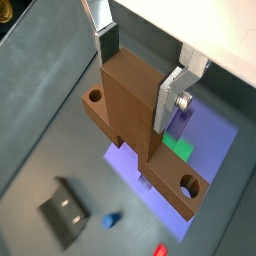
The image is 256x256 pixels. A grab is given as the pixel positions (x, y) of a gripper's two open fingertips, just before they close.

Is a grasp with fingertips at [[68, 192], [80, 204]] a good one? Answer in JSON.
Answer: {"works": false, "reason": "too_narrow"}

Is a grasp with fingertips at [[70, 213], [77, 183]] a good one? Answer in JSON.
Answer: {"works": true}

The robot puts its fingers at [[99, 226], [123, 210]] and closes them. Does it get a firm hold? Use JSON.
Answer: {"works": true}

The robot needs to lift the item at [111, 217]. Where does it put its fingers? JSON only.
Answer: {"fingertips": [[108, 207], [114, 232]]}

